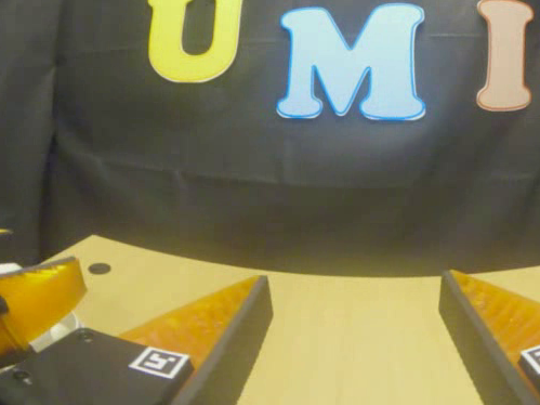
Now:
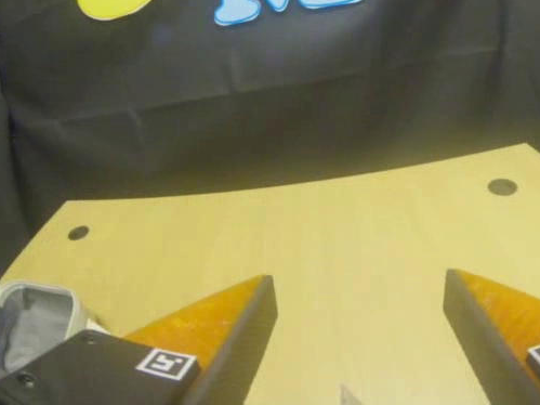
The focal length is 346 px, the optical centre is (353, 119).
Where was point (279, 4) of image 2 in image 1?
[341, 109]
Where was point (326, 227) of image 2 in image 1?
[340, 325]
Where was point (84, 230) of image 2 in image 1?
[106, 267]
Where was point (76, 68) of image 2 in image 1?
[133, 118]
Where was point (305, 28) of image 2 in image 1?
[361, 136]
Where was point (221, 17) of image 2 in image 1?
[283, 109]
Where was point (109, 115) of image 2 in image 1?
[156, 171]
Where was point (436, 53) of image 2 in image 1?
[478, 175]
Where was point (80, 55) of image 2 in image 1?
[140, 107]
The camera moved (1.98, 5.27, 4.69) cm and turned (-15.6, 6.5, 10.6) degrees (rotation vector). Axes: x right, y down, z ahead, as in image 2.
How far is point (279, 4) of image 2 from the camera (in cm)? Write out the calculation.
In image 1: (341, 109)
Lens distortion: too large to triangulate
Depth ≈ 67.9 cm
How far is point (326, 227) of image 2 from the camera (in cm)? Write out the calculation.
In image 1: (340, 325)
Lens distortion: too large to triangulate
Depth ≈ 48.3 cm
